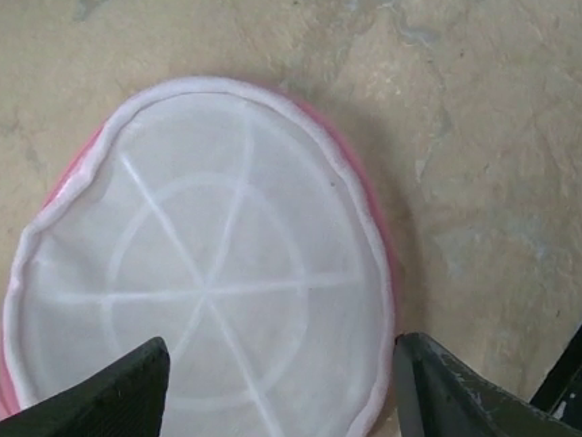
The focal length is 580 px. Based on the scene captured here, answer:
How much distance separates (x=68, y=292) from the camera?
236mm

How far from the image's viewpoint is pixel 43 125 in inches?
10.87

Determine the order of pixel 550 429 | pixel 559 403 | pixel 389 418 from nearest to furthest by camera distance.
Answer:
pixel 550 429, pixel 559 403, pixel 389 418

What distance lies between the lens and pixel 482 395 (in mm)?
101

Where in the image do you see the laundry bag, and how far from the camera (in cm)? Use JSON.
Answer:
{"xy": [199, 290], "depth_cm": 22.5}

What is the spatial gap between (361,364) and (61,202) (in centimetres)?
13.9

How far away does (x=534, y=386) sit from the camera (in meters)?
0.173

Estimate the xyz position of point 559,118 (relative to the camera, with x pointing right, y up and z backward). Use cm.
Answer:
(8.5, 3.2, -18.1)

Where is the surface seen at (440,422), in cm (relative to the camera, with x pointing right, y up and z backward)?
(3.1, -4.2, -11.6)

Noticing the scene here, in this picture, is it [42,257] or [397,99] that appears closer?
[397,99]

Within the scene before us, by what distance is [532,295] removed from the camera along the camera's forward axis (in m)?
0.177

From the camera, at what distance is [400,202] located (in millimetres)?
199

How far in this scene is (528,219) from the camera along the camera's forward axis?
18.0cm

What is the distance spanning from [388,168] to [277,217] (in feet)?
0.142

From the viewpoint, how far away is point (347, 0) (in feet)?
0.716

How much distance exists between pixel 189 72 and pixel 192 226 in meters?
0.065

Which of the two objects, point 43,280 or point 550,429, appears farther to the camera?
point 43,280

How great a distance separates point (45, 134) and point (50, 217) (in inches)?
2.17
